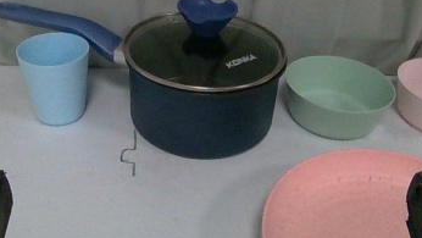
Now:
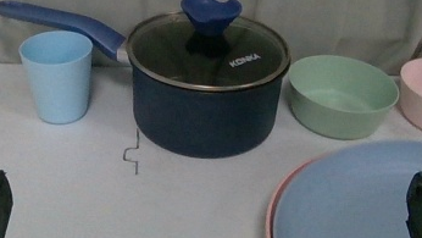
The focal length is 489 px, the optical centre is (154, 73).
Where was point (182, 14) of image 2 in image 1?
[178, 15]
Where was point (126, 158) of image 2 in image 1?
[123, 159]
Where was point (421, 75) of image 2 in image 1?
[418, 75]
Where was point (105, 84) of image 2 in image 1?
[102, 86]
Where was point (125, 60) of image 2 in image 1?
[121, 61]
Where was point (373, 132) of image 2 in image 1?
[370, 132]
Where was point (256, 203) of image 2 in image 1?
[253, 203]
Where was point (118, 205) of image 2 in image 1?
[115, 206]
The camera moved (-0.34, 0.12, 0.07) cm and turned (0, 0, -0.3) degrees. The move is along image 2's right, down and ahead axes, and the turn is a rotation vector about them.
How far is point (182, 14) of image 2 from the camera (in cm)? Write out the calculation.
Match in image 1: (178, 15)
Lens distortion: small
With the camera's turn undone = (178, 15) rotated by (0, 0, 0.3) degrees = (178, 15)
Shift in x = 178 - 182 = -4 px, too small to triangulate
Depth: about 57.4 cm
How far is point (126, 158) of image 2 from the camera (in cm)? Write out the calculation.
Match in image 1: (123, 159)
Lens distortion: small
With the camera's turn undone = (123, 159) rotated by (0, 0, 0.3) degrees = (123, 159)
Shift in x = 123 - 126 = -3 px, too small to triangulate
Depth: about 50.0 cm
